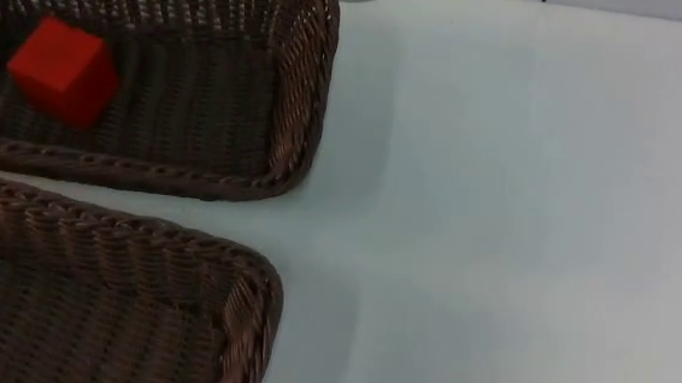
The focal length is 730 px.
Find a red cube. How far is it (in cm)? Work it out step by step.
Position in the image: (62, 68)
Edge pixels: (39, 108), (92, 36)
Span in the image = sqrt((92 - 39)^2 + (108 - 36)^2) = 89 px
True span: about 6.7 cm
Depth = focal length * true span / span in the image = 730 * 6.7 / 89 = 55.0 cm
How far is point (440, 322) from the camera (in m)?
0.494
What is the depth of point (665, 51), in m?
0.597
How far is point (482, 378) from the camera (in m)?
0.476
